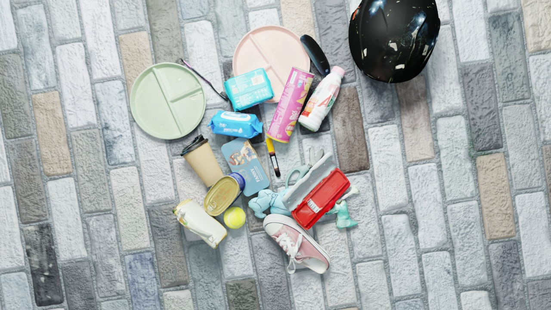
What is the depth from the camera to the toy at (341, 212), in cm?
117.8
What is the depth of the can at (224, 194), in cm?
114.1
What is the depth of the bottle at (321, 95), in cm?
115.8
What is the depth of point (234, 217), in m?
1.14
